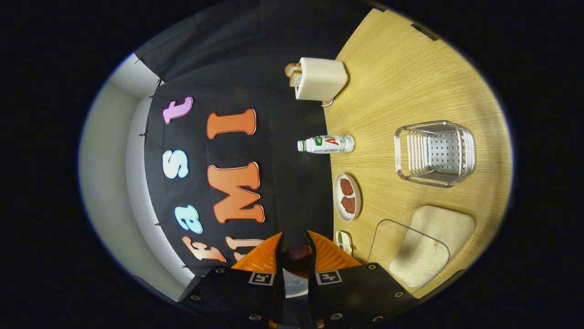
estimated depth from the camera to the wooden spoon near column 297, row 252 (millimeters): 102
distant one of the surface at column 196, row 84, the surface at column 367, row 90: surface at column 196, row 84
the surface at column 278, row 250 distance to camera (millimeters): 101
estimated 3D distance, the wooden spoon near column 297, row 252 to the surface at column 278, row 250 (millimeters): 16
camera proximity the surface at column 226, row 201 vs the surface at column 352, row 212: surface at column 352, row 212
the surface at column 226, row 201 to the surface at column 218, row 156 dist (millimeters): 289
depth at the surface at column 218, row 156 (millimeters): 738
